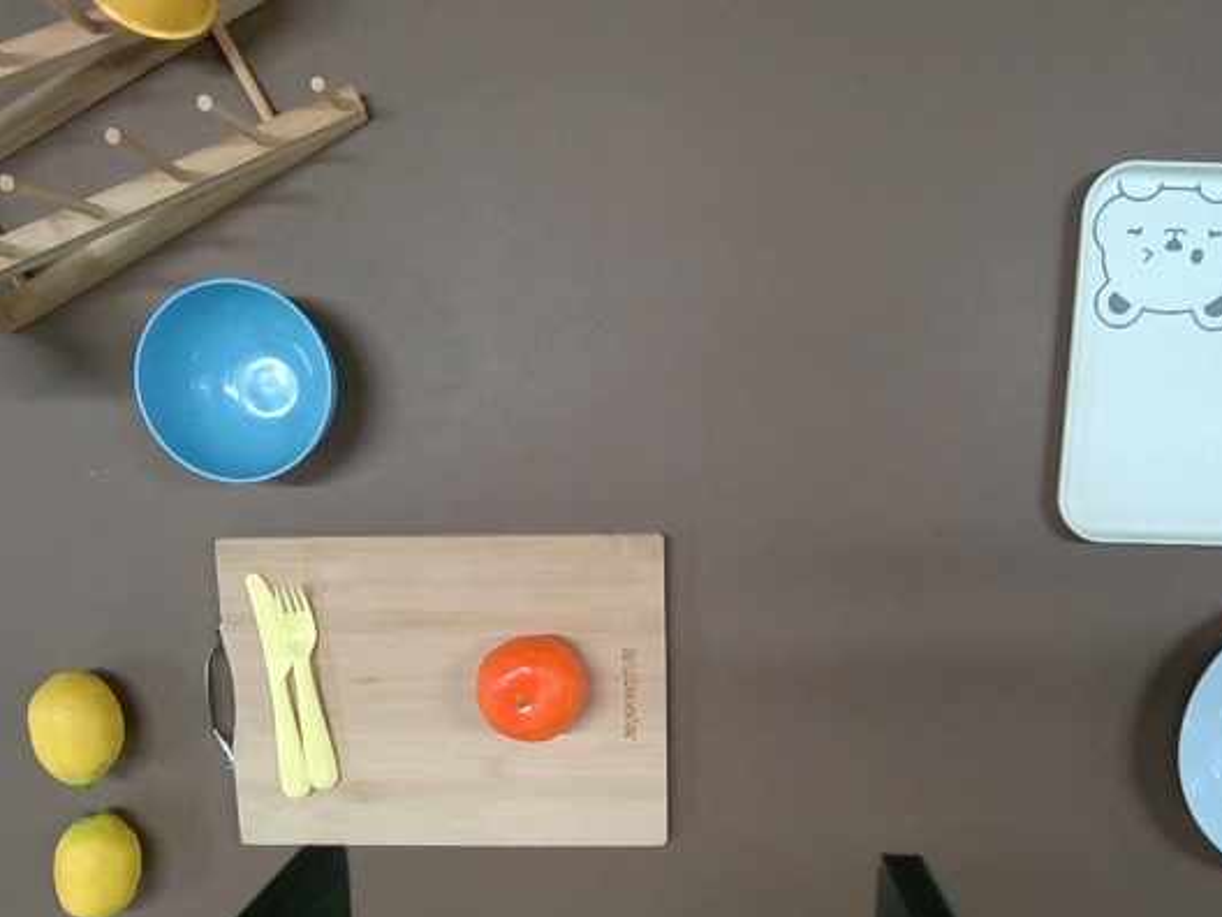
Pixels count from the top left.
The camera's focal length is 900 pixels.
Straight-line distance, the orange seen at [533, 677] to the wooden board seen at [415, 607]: 4.6 inches.
